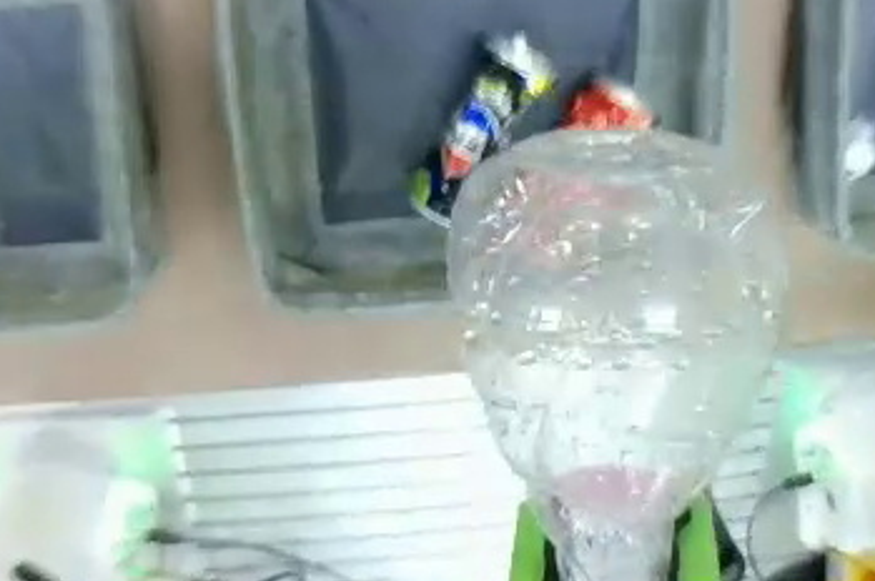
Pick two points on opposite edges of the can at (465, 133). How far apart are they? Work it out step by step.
Actual size ≈ 11.8 cm
Edges: (413, 201), (532, 46)
Size in the image = sqrt((532 - 413)^2 + (201 - 46)^2) = 195 px
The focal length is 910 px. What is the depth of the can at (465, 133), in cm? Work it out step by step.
Depth = focal length * actual size / size in the image = 910 * 11.8 / 195 = 55.1 cm
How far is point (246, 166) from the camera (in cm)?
48.4
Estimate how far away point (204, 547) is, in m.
0.83
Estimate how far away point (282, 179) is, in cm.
55.2
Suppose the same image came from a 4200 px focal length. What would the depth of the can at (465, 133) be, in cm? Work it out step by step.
Depth = focal length * actual size / size in the image = 4200 * 11.8 / 195 = 254.2 cm
